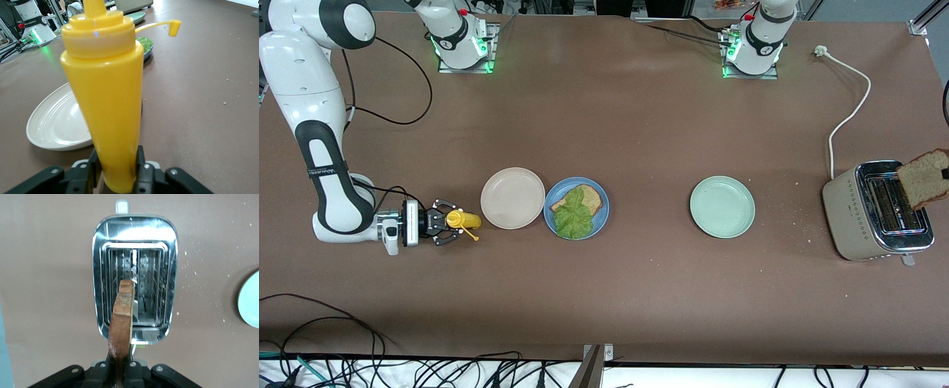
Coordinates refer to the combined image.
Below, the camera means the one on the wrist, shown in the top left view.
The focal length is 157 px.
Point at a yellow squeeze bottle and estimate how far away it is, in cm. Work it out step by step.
Position in the image: (107, 105)
Edges: (75, 95), (141, 97)
Apparent size = √((141 − 75)² + (97 − 95)²) = 66 px
Physical size ≈ 3.6 cm
Depth = focal length × physical size ÷ apparent size = 157 × 3.6 ÷ 66 = 8.6 cm
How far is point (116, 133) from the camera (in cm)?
9.3
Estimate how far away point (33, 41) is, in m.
0.960
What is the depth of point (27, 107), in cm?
35.9
